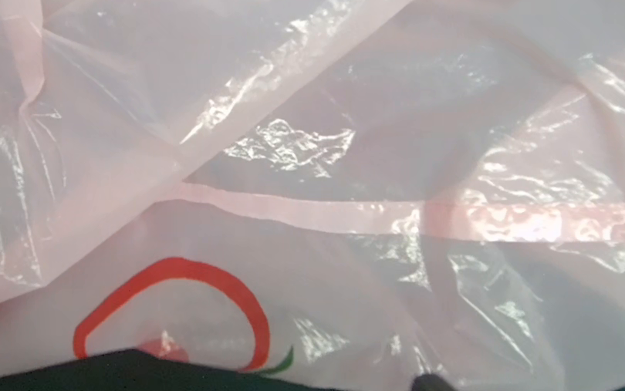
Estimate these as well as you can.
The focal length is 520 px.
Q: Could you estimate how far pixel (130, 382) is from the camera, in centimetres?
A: 16 centimetres or so.
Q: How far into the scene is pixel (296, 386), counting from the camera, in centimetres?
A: Roughly 18 centimetres from the viewpoint.
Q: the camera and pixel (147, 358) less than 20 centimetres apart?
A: yes
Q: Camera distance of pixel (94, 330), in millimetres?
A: Close to 154 millimetres.
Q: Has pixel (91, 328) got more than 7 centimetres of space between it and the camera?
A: yes
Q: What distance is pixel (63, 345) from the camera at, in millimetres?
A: 152 millimetres.
